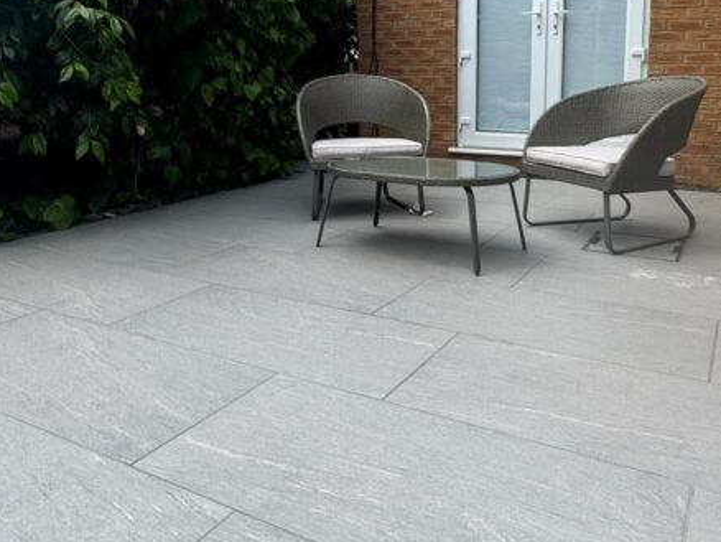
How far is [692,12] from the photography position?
14.8 feet

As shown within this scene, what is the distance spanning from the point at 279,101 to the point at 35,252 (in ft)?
7.11

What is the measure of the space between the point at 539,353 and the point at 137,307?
150cm

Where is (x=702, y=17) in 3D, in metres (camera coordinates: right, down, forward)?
(2.28, -1.71, 4.49)

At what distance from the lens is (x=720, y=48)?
4.50m

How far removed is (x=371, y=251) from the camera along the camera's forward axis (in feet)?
11.5

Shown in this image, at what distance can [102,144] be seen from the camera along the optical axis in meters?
3.83

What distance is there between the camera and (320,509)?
1.57 metres

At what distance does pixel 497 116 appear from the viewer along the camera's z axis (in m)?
5.51

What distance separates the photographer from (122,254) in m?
3.53

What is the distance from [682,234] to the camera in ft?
12.1

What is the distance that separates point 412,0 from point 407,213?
2.29 meters

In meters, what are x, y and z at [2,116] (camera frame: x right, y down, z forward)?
(-1.82, -0.81, 3.53)

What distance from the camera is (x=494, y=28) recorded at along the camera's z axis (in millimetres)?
5333

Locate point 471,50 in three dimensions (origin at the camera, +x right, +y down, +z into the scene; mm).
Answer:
(895, -1800, 5459)

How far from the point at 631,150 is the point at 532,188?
1.96 meters
